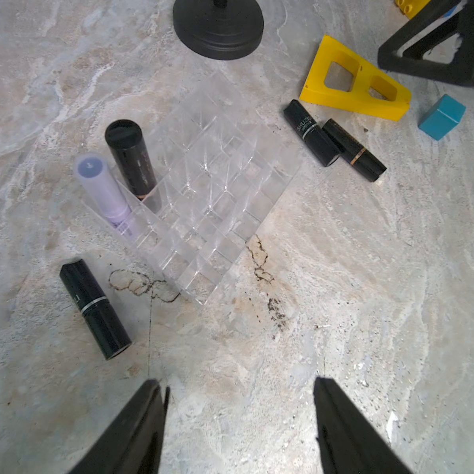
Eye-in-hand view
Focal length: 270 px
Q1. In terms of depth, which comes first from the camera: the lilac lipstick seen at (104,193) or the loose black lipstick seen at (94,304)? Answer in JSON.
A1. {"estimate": "lilac lipstick"}

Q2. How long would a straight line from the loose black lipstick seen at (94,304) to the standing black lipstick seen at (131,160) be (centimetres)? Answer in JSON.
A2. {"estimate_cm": 10.8}

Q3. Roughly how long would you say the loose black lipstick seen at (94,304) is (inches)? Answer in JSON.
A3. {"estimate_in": 3.0}

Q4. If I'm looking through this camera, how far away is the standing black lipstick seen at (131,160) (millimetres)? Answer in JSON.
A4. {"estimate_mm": 160}

